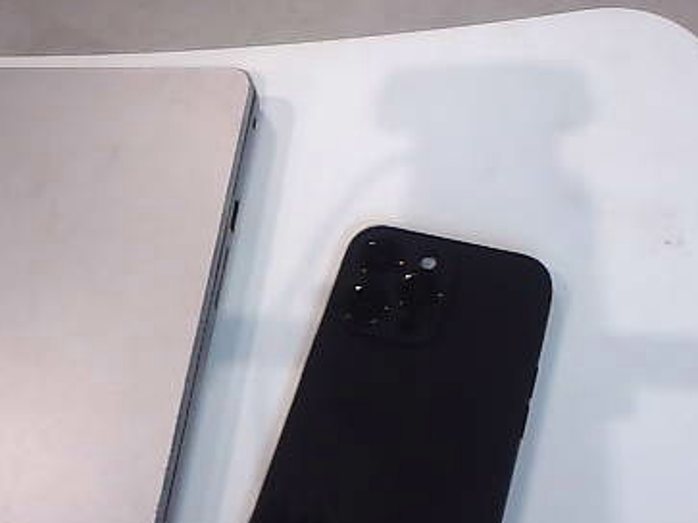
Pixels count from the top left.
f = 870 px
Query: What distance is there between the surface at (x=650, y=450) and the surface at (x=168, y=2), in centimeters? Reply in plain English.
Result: approx 122.0 cm
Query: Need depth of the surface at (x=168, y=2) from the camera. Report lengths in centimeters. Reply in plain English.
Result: 135.7 cm, roughly.
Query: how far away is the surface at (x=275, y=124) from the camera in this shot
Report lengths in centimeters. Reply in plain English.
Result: Close to 38.3 cm.
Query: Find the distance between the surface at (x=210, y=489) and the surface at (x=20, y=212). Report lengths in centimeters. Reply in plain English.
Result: Just about 13.8 cm.
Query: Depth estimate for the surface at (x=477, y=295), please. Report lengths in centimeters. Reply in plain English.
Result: 32.2 cm, roughly.
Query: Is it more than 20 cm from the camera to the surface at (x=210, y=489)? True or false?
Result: true
